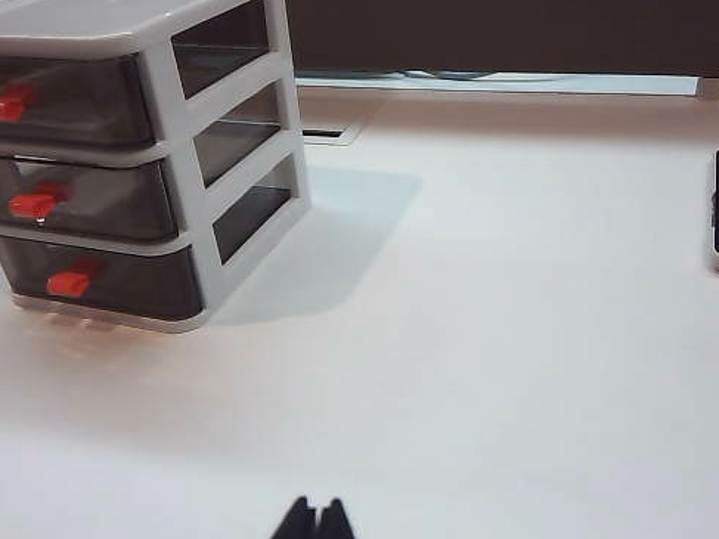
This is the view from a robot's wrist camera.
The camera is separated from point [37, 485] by 292 millimetres.
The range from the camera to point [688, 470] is 271 millimetres.
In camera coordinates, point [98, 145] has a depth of 323 millimetres.
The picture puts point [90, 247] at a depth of 361 millimetres.
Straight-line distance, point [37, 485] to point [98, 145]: 154 millimetres.
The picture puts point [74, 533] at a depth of 270 millimetres.
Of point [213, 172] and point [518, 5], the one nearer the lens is point [213, 172].
